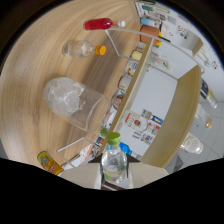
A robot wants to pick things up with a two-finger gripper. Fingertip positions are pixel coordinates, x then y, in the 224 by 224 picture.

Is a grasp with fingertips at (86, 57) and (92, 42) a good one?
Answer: Yes

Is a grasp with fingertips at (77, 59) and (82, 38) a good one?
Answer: No

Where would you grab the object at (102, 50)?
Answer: [[87, 58], [91, 39]]

